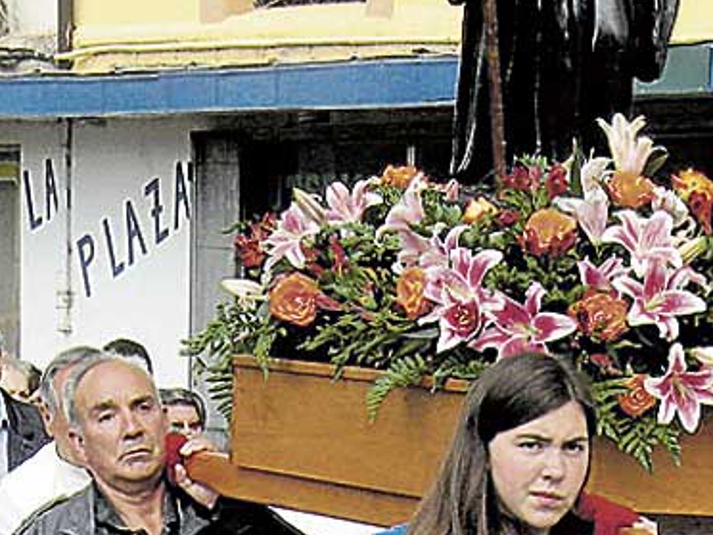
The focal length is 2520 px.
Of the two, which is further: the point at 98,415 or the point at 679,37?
the point at 679,37

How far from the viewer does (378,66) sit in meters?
12.3

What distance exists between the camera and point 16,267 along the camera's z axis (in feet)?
50.9

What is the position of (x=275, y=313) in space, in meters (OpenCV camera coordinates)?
(-0.16, 0.09, 4.93)

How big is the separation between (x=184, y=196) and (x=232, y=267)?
2.35 ft

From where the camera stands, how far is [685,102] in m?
11.6

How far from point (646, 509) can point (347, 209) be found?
0.94 m

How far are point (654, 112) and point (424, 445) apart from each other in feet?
24.4

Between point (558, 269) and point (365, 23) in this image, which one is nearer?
point (558, 269)

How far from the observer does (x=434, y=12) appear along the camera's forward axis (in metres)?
12.5

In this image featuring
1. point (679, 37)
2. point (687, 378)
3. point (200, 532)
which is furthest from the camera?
point (679, 37)

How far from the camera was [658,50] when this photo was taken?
5.44m

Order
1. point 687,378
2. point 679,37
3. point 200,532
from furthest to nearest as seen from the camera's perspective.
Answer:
point 679,37 → point 200,532 → point 687,378

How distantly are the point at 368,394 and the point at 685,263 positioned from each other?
630mm

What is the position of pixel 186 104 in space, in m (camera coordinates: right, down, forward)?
(-0.88, -0.85, 13.26)

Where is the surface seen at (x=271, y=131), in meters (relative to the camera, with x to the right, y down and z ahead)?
(-0.46, -0.74, 13.77)

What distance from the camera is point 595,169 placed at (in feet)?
15.5

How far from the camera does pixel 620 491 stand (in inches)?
176

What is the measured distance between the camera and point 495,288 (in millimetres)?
4566

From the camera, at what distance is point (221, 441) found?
37.5 ft

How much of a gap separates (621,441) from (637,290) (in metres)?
0.27

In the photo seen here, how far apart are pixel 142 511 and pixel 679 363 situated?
1.32m

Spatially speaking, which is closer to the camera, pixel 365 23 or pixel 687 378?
pixel 687 378
